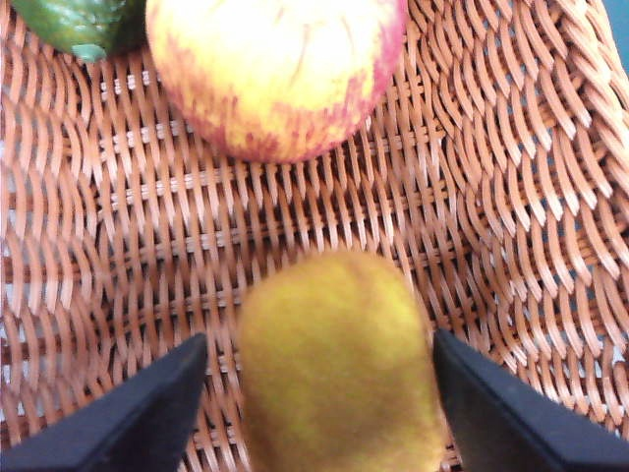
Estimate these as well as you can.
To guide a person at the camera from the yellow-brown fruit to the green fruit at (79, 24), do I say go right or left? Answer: left
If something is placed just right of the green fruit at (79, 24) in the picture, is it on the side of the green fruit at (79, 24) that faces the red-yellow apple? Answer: yes
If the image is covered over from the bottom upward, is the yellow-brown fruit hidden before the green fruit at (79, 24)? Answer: yes
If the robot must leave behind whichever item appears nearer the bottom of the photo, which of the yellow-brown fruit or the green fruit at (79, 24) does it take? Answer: the green fruit
